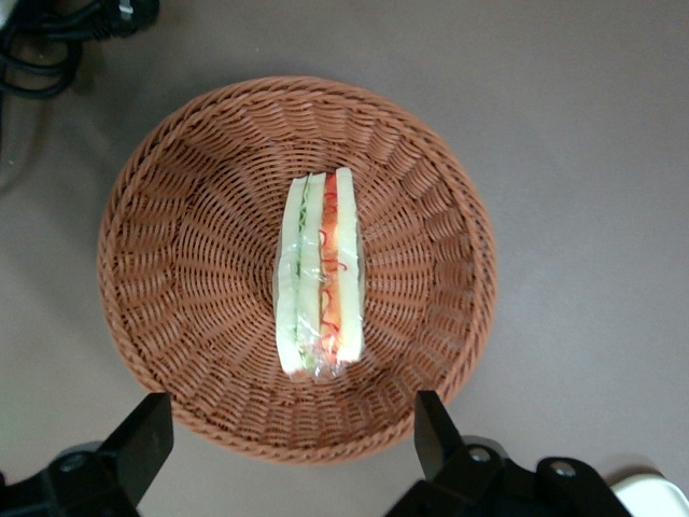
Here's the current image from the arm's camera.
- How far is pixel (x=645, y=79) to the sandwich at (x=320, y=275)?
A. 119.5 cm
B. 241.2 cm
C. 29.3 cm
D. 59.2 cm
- C
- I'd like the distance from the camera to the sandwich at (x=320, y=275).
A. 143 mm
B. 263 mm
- B
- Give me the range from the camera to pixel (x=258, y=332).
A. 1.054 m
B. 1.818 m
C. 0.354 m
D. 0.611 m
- C
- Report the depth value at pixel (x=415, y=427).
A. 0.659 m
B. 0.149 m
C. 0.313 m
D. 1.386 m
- B
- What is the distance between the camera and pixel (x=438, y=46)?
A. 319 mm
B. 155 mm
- A
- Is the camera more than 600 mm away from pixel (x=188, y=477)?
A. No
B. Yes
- A
